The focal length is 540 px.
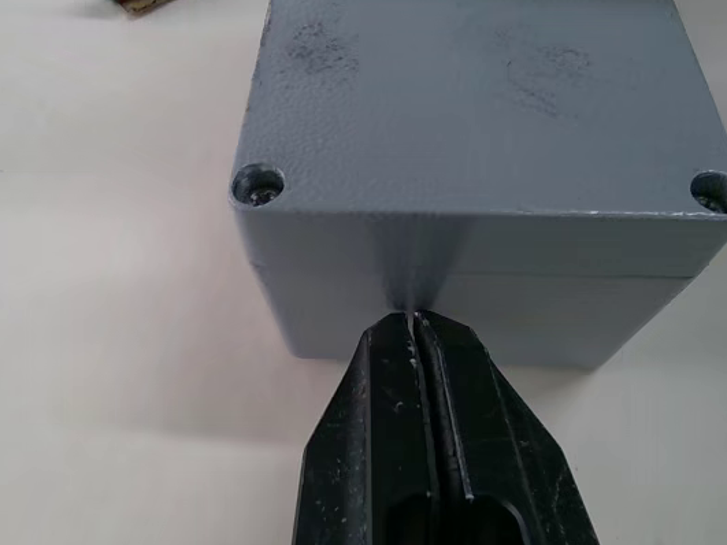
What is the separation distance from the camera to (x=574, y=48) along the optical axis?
8.9cm

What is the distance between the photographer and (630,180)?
7.5 cm

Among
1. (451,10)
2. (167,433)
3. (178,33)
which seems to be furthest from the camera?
(178,33)

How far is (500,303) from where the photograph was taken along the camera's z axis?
0.09m

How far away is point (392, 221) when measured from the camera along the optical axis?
2.92 inches

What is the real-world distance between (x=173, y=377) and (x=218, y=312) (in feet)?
0.06

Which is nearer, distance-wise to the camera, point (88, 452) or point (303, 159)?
point (303, 159)

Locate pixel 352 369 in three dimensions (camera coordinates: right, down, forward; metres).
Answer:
(-0.002, 0.015, 0.085)

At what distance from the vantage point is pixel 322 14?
94 mm

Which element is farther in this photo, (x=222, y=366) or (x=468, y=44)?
(x=222, y=366)

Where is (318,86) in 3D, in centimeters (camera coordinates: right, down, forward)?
(-0.7, -2.9, 8.5)

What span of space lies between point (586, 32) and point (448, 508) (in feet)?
0.26

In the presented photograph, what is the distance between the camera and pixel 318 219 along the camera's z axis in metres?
0.07

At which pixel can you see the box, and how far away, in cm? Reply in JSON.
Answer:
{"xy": [468, 288], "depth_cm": 8.8}

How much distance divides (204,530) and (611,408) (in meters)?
0.09

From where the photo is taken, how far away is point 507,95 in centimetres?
8.4

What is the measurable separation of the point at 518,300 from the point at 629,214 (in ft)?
0.08

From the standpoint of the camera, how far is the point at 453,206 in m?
0.07
